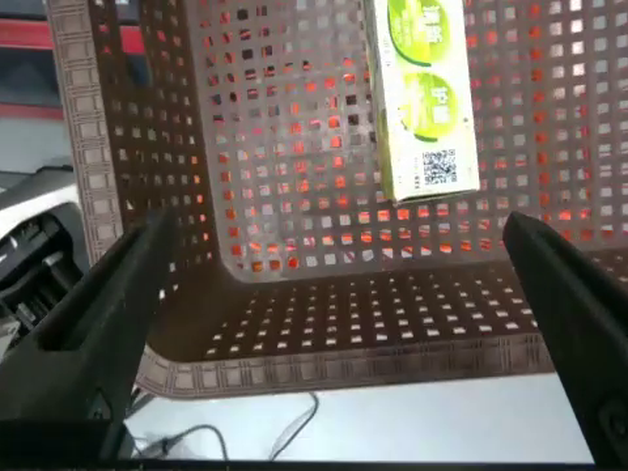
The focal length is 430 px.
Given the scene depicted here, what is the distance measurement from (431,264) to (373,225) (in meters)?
0.040

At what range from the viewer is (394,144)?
0.186 m

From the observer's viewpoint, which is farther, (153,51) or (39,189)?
(39,189)

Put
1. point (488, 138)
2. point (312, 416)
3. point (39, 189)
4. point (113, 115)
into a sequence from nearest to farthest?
point (113, 115), point (488, 138), point (39, 189), point (312, 416)

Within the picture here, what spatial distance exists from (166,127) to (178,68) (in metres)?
0.038

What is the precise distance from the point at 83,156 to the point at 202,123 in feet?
0.269

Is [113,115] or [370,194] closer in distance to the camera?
[113,115]

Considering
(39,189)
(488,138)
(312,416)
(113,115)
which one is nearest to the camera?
(113,115)

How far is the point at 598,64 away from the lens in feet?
0.735

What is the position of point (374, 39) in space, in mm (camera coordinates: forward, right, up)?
(193, 28, 89)

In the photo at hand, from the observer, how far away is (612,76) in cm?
22.4

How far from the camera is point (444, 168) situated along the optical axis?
0.186 metres

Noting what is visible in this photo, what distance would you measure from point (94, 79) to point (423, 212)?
6.92 inches

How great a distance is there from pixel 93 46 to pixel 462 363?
7.93 inches

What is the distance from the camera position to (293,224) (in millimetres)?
251

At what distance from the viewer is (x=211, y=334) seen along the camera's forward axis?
21.0 centimetres

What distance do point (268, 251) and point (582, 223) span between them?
177 mm

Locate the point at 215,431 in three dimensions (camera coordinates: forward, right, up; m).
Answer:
(1.130, -0.262, -0.521)

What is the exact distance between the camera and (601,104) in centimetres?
22.6

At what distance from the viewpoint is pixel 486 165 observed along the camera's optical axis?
0.237 meters

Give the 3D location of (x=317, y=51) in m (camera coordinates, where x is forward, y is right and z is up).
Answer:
(0.236, 0.002, 0.102)

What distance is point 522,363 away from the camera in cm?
17.5
